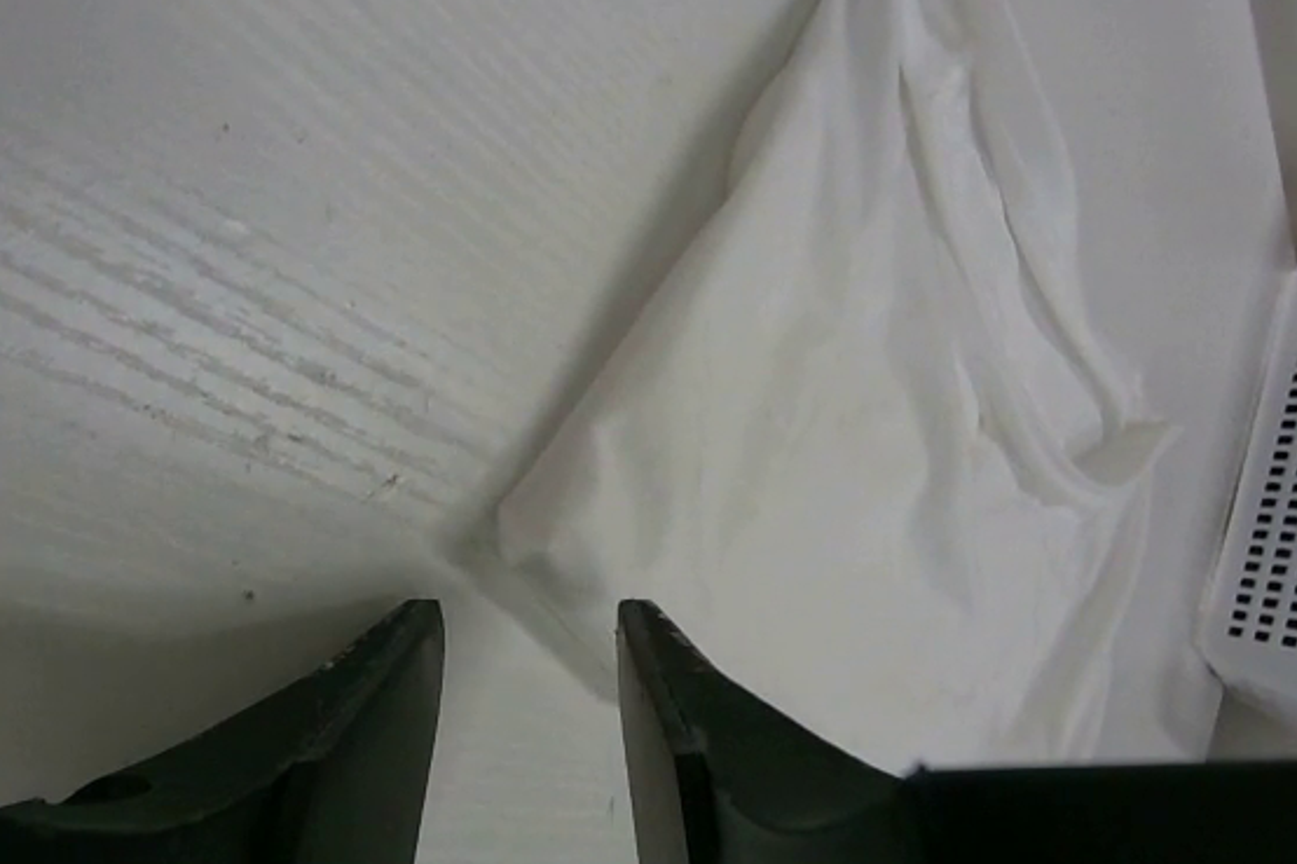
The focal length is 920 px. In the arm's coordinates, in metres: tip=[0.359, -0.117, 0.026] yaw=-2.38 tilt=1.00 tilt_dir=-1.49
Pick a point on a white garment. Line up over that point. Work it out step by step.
White garment: at (862, 448)
Where the gripper would land: (467, 604)
Offset right in the image ≈ 0.133 m
Offset up in the image ≈ 0.018 m
Image right, in the arm's axes = (cos(yaw), sin(yaw)) = (cos(-2.38), sin(-2.38)) = (-0.724, -0.690)
Image up, in the arm's axes = (-sin(yaw), cos(yaw)) = (0.690, -0.724)
Move = offset right × image right + offset up × image up = 0.133 × (-0.724, -0.690) + 0.018 × (0.690, -0.724) = (-0.084, -0.105) m
Goal = tip + move = (0.359, -0.117) + (-0.084, -0.105) = (0.275, -0.222) m
Distance to move = √((-0.084)² + (-0.105)²) = 0.134 m
Lined up already (within 0.02 m)? 0.134 ≥ 0.02, so no
